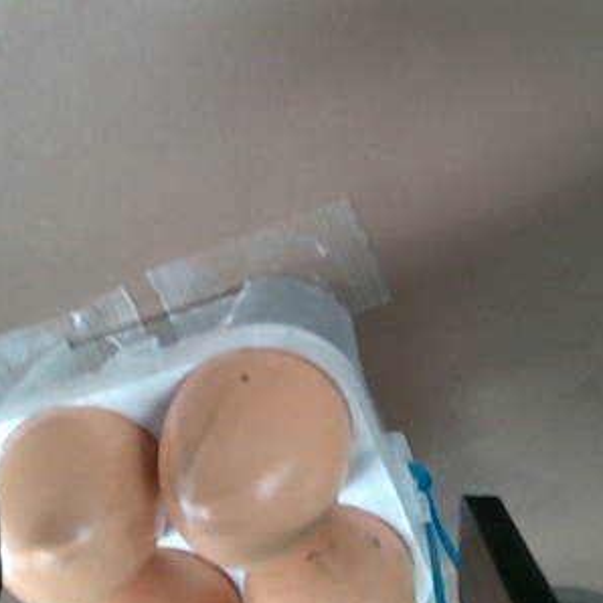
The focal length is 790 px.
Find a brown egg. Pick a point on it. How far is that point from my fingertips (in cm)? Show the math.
Where the fingertips would meet: at (236, 512), depth ≈ 16.4 cm
Brown egg: at (253, 452), depth ≈ 15.9 cm
Ahead = object depth - fingertip depth = 15.9 - 16.4 = -0.5 cm
Right of the fingertips ≈ 0.4 cm
Down from the fingertips ≈ -1.4 cm
Straight-line distance = sqrt(ahead^2 + right^2 + down^2) = sqrt((-0.5)^2 + 0.4^2 + (-1.4)^2) = 1.5 cm
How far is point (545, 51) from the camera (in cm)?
17.9
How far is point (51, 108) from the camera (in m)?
0.192
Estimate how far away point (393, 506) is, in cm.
18.4
